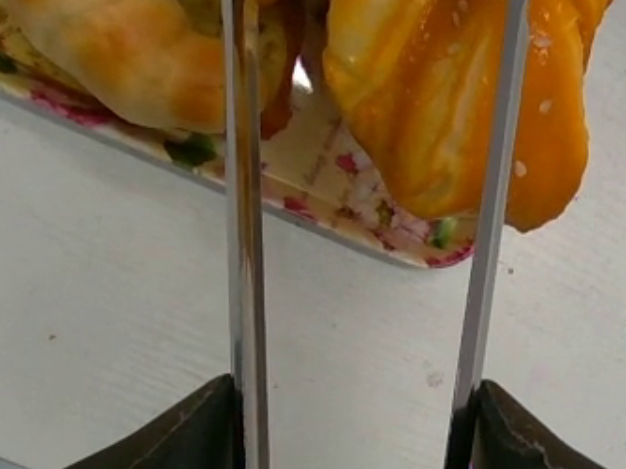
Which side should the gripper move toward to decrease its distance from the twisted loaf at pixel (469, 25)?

right

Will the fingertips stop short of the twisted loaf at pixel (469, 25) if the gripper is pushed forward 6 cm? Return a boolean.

True

